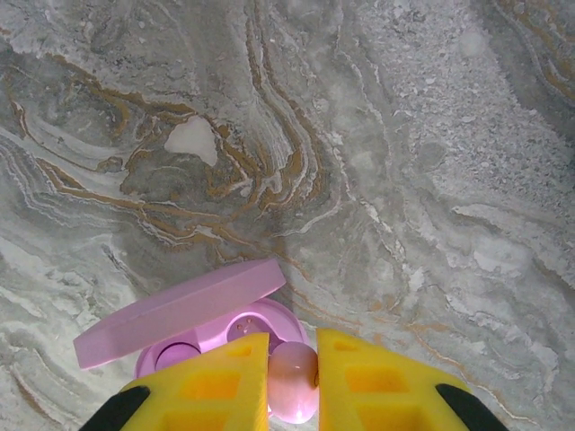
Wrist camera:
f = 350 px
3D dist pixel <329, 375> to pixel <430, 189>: 0.101m
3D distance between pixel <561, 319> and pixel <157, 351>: 0.156m
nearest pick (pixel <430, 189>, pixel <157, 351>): pixel <157, 351>
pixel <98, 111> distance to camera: 0.139m
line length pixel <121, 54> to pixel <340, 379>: 0.146m
